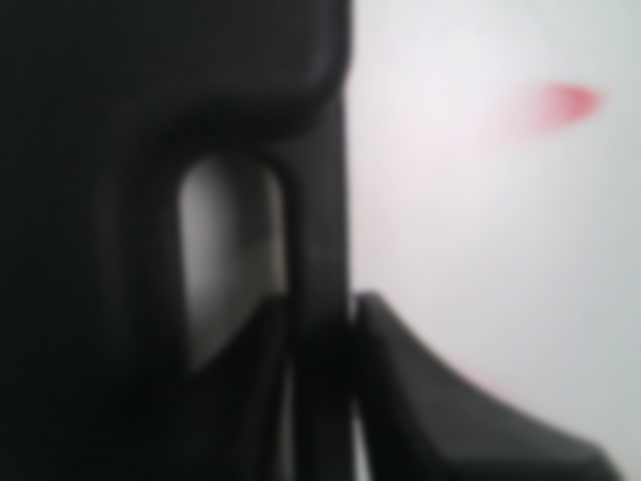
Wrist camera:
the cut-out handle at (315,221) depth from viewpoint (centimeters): 9.8
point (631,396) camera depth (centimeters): 16.5
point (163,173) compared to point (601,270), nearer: point (163,173)
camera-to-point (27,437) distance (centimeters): 8.2
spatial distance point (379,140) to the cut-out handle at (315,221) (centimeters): 5.1
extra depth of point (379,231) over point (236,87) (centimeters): 6.5
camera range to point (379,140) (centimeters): 14.0
